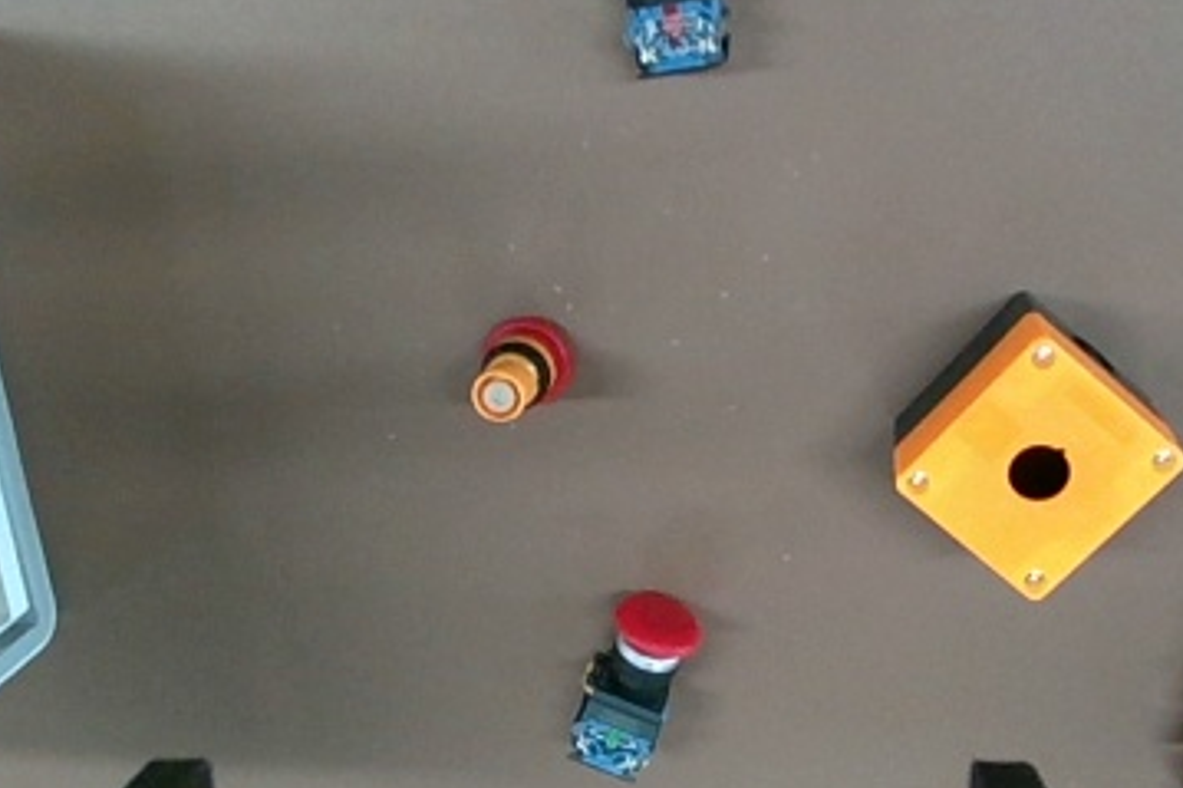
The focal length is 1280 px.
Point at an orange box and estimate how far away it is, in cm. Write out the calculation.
Location: (1029, 450)
Edge pixels: (945, 370), (1111, 536)
Apparent span = √((1111 − 945)² + (536 − 370)²) = 235 px
True span ≈ 8.6 cm
Distance from the camera = focal length × true span / apparent span = 1280 × 8.6 / 235 = 46.8 cm
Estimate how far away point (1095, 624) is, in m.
0.540
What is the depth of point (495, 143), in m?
0.508
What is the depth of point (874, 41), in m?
0.477
